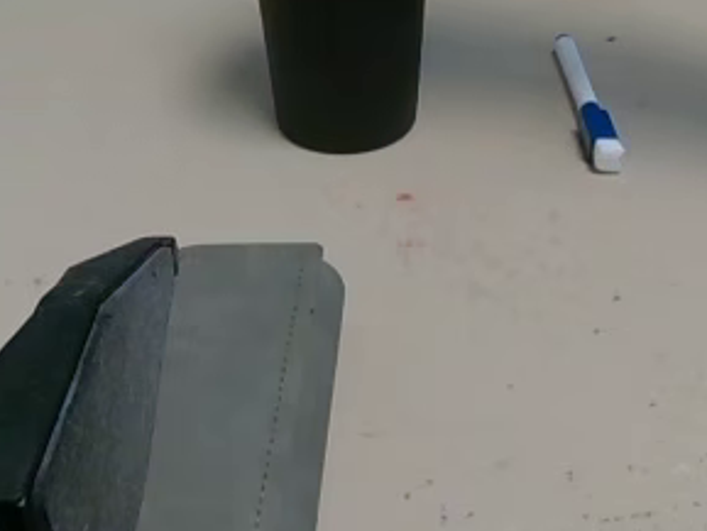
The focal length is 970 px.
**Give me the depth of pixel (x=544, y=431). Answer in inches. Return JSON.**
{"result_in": 10.6}

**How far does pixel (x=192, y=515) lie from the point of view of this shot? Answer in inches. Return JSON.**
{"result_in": 8.7}

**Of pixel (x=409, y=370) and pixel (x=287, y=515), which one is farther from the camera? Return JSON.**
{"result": "pixel (x=409, y=370)"}

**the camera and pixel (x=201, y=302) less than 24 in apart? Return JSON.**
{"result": true}

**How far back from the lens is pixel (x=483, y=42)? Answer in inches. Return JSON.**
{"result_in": 18.2}

